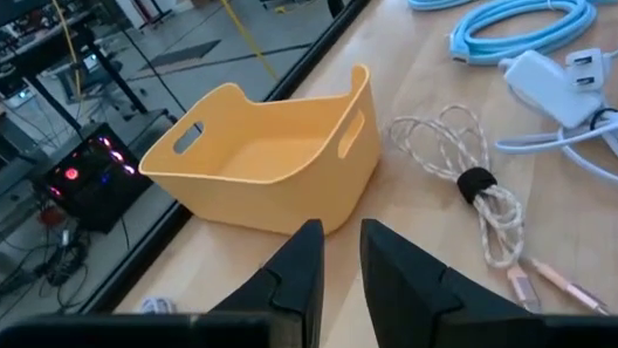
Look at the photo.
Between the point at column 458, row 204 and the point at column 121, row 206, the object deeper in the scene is the point at column 121, row 206.
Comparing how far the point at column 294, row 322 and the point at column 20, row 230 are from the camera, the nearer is the point at column 294, row 322.
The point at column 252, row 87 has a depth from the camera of 2.41m.
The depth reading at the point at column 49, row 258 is 2.05m.
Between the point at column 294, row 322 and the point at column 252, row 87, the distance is 2.46m.
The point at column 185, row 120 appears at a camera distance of 0.40m.
